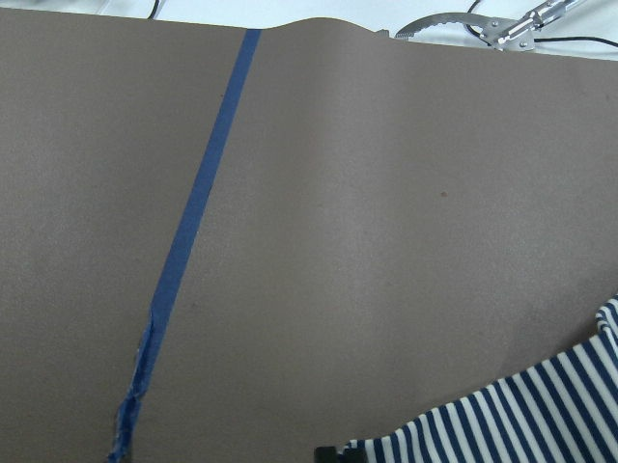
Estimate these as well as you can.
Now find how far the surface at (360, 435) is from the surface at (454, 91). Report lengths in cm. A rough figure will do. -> ~20cm
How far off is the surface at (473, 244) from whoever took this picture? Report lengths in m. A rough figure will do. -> It's roughly 0.21m from the lens.
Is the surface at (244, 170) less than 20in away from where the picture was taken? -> Yes
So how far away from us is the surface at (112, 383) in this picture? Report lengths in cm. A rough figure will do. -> 18cm or so.
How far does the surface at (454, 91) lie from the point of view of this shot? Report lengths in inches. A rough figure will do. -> It's 10in away.
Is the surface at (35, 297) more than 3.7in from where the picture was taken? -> Yes
